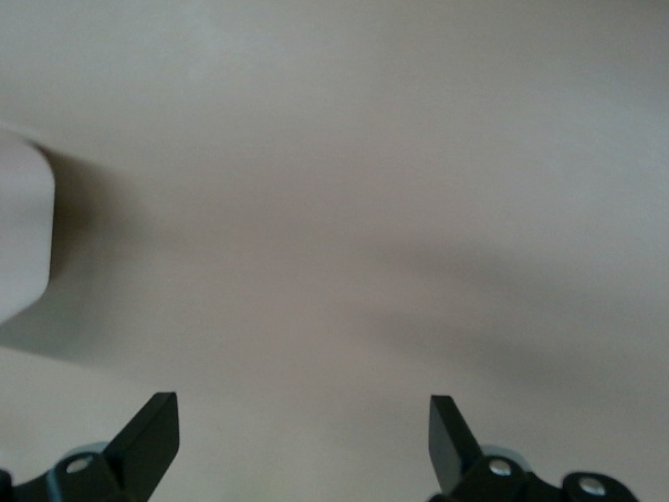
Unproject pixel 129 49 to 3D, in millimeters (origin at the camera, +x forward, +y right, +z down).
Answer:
(432, -208, -205)

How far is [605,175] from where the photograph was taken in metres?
0.440

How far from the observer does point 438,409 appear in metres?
0.143

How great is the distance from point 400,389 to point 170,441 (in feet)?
1.349

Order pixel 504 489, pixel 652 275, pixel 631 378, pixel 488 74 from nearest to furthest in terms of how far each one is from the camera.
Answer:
1. pixel 504 489
2. pixel 488 74
3. pixel 652 275
4. pixel 631 378

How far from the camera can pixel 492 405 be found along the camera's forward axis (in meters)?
0.519

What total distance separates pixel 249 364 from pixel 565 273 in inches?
15.00

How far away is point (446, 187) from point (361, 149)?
9.8 cm

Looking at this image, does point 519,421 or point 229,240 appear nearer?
point 229,240

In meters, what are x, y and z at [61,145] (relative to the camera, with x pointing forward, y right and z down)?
(0.462, -0.296, -0.115)

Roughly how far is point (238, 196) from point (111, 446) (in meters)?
0.369

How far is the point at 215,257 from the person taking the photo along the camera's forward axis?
0.487 metres

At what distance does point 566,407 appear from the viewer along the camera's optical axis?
51.4 cm

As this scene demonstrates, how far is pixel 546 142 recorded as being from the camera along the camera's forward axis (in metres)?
0.434

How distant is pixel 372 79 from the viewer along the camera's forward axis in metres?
0.428

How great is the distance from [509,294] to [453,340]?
8.1cm

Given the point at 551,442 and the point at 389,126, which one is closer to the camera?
the point at 389,126

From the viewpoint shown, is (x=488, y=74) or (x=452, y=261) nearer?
(x=488, y=74)

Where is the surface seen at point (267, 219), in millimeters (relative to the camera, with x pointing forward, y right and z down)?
(472, -74, -35)

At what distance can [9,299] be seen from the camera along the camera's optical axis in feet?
1.365

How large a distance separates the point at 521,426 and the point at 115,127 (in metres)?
0.585

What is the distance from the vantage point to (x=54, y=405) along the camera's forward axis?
0.554 m

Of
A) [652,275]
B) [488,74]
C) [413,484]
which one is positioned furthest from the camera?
[413,484]
